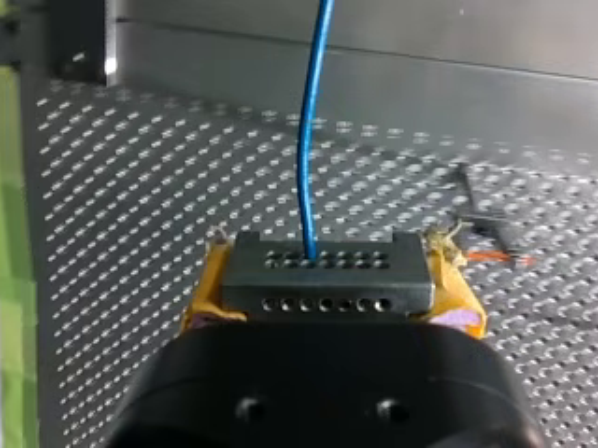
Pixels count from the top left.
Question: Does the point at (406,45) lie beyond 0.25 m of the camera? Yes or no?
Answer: yes

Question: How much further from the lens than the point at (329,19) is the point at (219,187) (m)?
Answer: Around 0.069 m, I think.

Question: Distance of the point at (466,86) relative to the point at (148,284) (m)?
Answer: Close to 0.343 m.

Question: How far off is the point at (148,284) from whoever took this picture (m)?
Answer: The depth is 0.554 m.

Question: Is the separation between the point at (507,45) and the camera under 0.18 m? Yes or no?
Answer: no

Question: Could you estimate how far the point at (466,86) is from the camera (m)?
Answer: Somewhere near 0.429 m.

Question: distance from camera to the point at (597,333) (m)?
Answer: Around 0.472 m.

